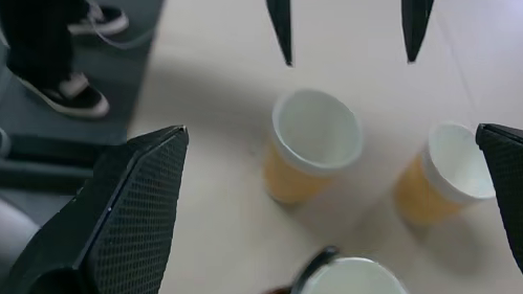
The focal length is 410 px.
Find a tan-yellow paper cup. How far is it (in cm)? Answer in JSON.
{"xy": [317, 132], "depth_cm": 36.5}
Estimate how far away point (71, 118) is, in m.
1.122
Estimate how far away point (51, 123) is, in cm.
109.5
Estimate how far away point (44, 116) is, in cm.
110.0
